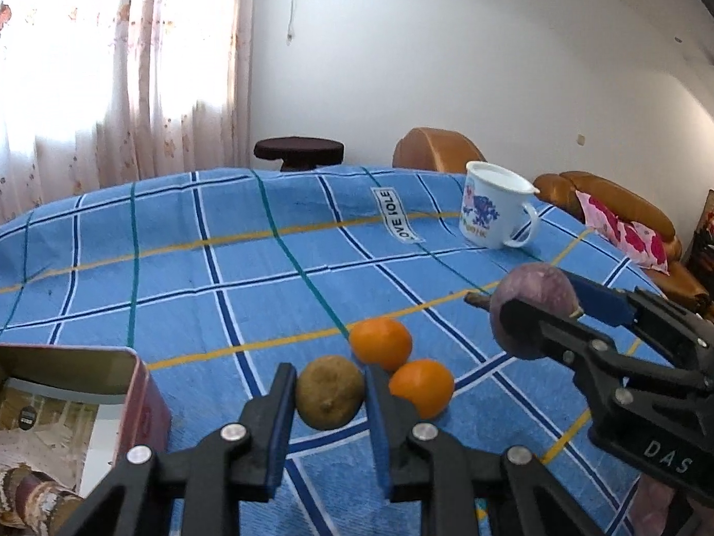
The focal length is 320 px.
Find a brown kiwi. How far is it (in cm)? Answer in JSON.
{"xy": [331, 383], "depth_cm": 10.6}
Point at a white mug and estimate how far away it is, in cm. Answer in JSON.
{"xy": [497, 195], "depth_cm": 33.4}
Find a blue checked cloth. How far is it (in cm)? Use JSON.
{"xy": [242, 272], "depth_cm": 28.3}
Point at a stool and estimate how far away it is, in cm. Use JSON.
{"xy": [300, 153], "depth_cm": 184.1}
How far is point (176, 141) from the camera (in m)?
1.409
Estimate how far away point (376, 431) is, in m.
0.086
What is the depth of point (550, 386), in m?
0.186
